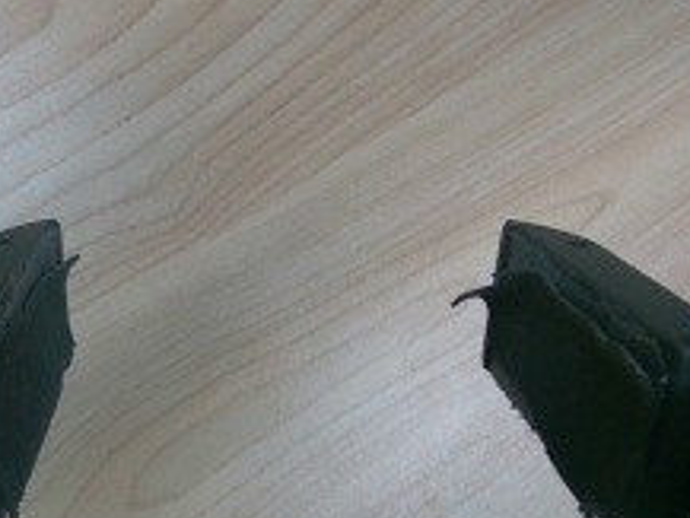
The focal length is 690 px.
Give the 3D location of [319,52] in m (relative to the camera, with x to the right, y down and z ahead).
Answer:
(-0.008, -0.057, 0.195)

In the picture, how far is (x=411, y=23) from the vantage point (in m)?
0.205

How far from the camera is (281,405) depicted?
170mm

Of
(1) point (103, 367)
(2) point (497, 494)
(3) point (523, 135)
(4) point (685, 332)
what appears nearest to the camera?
(4) point (685, 332)

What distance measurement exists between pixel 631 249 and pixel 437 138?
6.3cm

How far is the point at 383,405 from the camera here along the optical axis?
0.178 metres

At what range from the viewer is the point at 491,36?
0.211 meters

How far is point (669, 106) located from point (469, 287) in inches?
3.40

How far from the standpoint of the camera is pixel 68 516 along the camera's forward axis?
150 mm

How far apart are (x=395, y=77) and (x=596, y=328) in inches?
5.00

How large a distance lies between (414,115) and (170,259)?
7.9 centimetres

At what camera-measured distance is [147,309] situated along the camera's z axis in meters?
0.166

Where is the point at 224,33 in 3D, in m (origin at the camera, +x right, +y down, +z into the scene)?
(-0.033, -0.062, 0.188)

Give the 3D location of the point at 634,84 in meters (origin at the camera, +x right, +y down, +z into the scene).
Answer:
(0.083, -0.051, 0.220)

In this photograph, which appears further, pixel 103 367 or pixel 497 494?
pixel 497 494

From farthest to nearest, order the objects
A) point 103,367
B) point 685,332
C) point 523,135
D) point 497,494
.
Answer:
point 523,135, point 497,494, point 103,367, point 685,332

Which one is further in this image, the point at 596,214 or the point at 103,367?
the point at 596,214

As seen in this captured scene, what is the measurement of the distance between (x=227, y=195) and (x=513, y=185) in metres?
0.080

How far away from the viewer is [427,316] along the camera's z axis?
18.6 cm

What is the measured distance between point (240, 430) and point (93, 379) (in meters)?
0.038

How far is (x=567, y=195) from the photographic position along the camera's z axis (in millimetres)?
206

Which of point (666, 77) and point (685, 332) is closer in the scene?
point (685, 332)

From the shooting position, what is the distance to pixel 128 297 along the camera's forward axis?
0.542 ft
